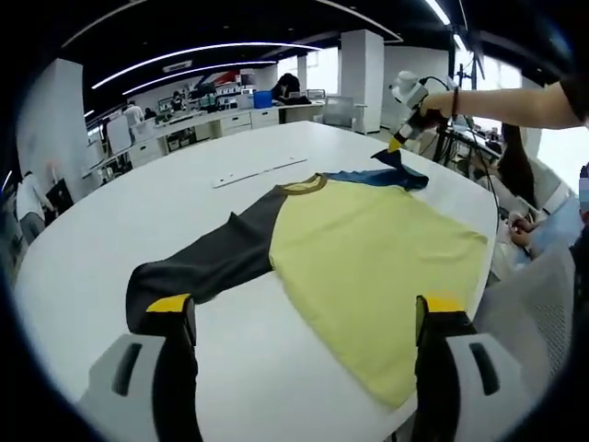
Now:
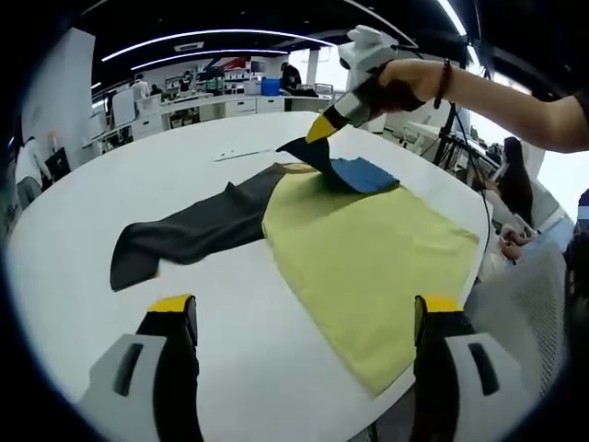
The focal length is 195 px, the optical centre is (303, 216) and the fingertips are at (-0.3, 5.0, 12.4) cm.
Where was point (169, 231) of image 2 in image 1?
[178, 271]
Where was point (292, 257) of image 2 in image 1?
[302, 287]
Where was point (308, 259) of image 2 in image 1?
[318, 286]
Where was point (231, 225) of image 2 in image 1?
[239, 259]
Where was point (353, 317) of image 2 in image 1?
[366, 340]
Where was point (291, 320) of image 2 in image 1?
[303, 347]
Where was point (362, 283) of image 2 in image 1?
[372, 304]
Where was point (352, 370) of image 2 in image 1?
[368, 390]
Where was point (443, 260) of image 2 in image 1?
[451, 266]
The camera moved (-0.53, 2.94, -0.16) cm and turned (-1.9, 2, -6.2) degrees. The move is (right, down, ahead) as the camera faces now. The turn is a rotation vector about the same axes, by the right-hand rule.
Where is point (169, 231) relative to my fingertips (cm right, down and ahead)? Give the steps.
Match in image 1: (178, 271)
Lens distortion: too large to triangulate
Depth by eye ≈ 23.6 cm
Right of the camera ≈ -19.6 cm
Down from the camera ≈ 2.2 cm
Offset = (right, down, depth) − fingertips = (-19.6, 2.2, 23.6) − (-0.3, 5.0, 12.4) = (-19.3, -2.8, 11.2) cm
Between the fingers? no
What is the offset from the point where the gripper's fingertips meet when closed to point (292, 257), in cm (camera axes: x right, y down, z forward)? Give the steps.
Match in image 1: (302, 287)
Lens distortion: too large to triangulate
Depth by eye ≈ 23.9 cm
Right of the camera = (x − centre x) × depth ÷ focal length = (292 − 303) × 23.9 ÷ 195 = -1.3 cm
Down from the camera = (y − centre y) × depth ÷ focal length = (257 − 216) × 23.9 ÷ 195 = 5.0 cm
Offset = (right, down, depth) − fingertips = (-1.3, 5.0, 23.9) − (-0.3, 5.0, 12.4) = (-1.0, 0.0, 11.5) cm
Between the fingers? no
